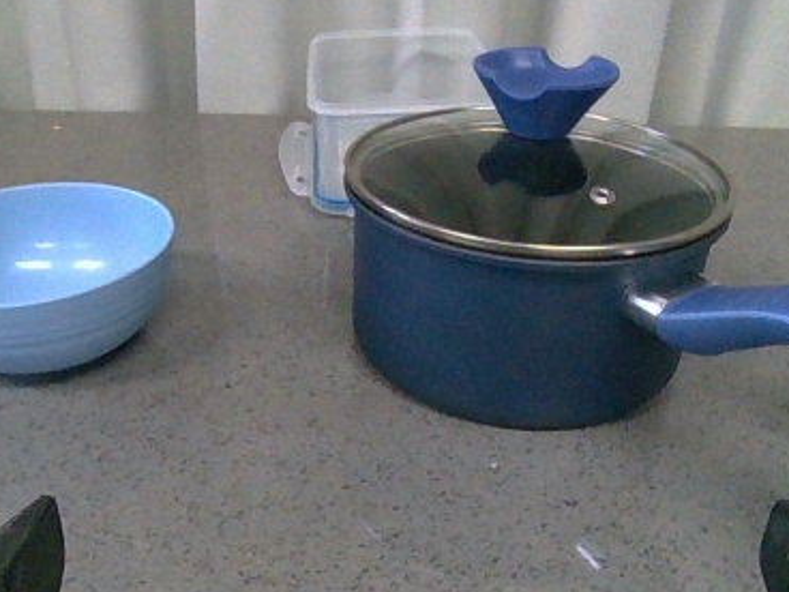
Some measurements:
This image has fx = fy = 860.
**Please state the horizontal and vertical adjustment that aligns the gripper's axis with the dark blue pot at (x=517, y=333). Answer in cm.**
6.7 centimetres right / 10.0 centimetres down.

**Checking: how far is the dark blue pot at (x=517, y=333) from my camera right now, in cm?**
33.7 centimetres.

